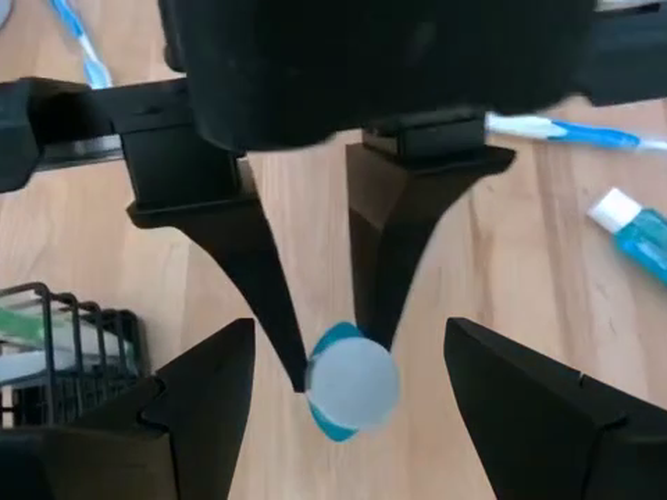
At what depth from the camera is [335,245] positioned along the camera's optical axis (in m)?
0.298

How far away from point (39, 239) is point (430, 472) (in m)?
0.294

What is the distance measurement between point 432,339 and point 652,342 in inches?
5.14

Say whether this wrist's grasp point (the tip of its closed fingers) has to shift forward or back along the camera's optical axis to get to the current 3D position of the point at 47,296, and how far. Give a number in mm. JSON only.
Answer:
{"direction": "forward", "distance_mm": 75}

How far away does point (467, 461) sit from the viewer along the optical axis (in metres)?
0.259

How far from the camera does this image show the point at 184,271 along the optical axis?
0.958 ft

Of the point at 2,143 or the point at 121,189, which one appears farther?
the point at 121,189

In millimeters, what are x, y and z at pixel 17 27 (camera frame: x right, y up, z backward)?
(-261, 184, -354)

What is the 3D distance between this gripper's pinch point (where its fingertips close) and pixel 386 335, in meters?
0.030

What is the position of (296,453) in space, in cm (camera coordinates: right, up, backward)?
(-2.2, -11.9, -26.0)

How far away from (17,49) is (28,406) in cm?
28.2

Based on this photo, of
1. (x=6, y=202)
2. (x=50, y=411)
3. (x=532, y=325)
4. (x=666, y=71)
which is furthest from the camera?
(x=6, y=202)

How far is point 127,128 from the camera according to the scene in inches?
3.68

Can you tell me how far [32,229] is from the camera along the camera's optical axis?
0.301 meters

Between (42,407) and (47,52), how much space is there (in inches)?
10.80

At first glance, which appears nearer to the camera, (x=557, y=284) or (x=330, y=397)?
(x=330, y=397)

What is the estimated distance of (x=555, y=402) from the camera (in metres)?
0.068

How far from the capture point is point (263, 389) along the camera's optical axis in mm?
270

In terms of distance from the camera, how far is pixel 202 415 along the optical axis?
6.8 centimetres

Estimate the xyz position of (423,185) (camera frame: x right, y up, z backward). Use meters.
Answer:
(0.022, 0.016, -0.111)

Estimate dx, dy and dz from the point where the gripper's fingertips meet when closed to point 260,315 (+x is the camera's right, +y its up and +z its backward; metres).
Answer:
(-0.024, 0.002, -0.013)

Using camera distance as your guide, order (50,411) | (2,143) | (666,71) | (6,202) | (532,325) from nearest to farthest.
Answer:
(2,143), (666,71), (50,411), (532,325), (6,202)

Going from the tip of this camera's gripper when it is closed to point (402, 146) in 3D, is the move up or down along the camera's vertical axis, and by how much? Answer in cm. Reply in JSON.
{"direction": "up", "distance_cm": 4.6}

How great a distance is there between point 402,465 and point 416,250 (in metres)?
0.182

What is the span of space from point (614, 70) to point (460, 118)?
0.110 ft

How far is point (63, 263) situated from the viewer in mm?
294

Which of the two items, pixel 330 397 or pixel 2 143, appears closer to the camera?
pixel 2 143
